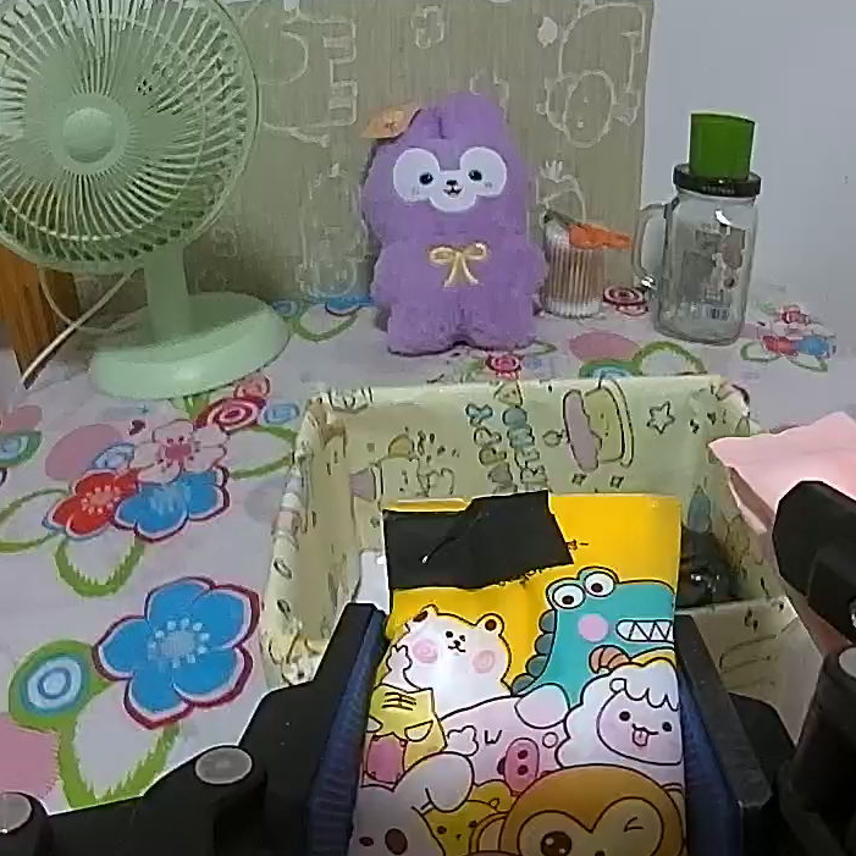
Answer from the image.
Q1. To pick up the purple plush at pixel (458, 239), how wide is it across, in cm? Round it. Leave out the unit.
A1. 13

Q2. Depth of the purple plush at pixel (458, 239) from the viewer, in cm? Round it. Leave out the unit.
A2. 56

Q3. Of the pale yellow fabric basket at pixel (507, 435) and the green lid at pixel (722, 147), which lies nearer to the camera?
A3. pale yellow fabric basket

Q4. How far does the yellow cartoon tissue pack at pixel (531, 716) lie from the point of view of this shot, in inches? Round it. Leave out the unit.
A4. 4

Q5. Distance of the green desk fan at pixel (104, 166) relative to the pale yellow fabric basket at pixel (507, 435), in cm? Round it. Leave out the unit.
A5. 30

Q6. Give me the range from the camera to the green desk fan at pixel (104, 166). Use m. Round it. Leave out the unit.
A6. 0.39

